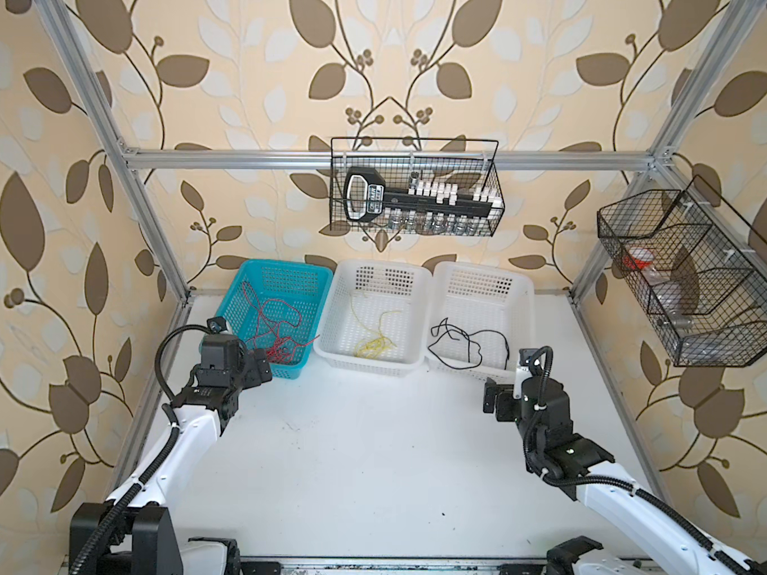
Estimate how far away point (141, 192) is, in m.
1.001
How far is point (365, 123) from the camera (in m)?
0.886
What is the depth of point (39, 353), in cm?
72.0
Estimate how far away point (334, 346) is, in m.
1.086
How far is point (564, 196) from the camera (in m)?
1.014
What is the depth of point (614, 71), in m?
0.809
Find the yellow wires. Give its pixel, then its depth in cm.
(378, 345), 108.4 cm
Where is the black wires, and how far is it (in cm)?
(469, 335), 110.3 cm
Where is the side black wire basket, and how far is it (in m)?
(715, 297), 0.737 m
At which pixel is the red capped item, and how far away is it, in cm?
(637, 258), 82.0 cm
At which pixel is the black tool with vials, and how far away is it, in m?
(428, 206), 0.838 m
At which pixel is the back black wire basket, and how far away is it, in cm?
(408, 185), 82.0 cm
